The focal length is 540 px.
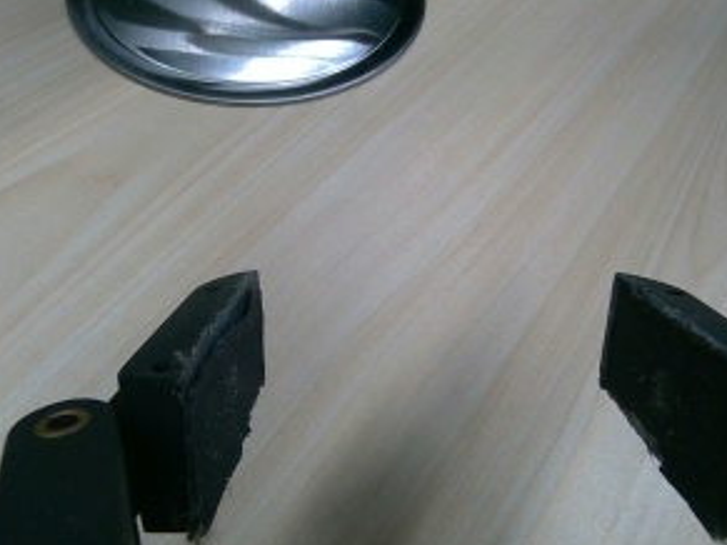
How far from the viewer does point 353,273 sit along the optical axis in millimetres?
169

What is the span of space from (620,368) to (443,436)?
6.6cm

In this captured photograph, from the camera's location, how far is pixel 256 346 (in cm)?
9.2

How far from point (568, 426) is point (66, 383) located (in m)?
0.137

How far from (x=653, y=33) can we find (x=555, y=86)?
7.0 cm

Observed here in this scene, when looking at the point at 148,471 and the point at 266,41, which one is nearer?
the point at 148,471

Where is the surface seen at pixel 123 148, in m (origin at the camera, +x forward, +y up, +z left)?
(0.186, 0.042, 0.081)

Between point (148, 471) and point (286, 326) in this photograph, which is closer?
point (148, 471)

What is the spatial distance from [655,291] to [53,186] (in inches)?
6.89

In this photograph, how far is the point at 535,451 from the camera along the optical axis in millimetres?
146

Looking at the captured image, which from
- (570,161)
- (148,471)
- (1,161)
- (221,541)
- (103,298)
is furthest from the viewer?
(570,161)

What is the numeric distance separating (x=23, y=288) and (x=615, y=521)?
17.5 cm

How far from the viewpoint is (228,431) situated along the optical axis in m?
0.081

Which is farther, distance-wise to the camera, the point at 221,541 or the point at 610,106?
the point at 610,106

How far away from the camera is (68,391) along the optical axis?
14.5 centimetres

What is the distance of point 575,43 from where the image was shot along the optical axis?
0.237 meters

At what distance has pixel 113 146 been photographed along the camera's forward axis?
0.187m

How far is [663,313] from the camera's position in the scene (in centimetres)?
7.9

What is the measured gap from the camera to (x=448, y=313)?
16.4 cm

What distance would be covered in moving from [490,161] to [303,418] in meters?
0.114

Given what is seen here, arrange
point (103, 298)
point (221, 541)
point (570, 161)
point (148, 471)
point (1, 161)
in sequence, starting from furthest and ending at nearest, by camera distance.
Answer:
point (570, 161) > point (1, 161) > point (103, 298) > point (221, 541) > point (148, 471)

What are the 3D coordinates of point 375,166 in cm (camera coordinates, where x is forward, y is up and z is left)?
(19.2, 3.7, -0.5)

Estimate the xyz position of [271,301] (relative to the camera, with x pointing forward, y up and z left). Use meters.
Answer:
(0.162, -0.009, 0.027)
